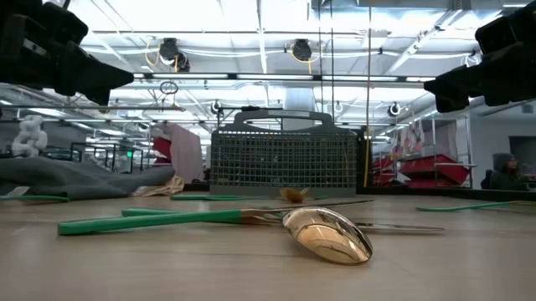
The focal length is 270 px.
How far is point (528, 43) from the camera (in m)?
0.34
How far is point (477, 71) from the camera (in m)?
0.32
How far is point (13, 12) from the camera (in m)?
0.37
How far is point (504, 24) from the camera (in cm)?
34.4
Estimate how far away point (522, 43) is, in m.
0.34
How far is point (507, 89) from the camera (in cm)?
31.8
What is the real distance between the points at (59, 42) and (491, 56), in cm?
59.5
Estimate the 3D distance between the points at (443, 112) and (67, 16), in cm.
56.7
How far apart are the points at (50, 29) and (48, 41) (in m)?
0.02
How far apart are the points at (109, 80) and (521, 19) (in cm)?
52.8
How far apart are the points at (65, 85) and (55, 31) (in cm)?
8.1
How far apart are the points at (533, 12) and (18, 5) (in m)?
0.66
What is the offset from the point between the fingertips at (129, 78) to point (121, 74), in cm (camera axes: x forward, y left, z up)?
-0.7, 0.7, 0.3
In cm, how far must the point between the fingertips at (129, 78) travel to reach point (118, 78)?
1.4
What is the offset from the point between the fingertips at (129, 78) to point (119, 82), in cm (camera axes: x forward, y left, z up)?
-0.4, 1.2, -0.7
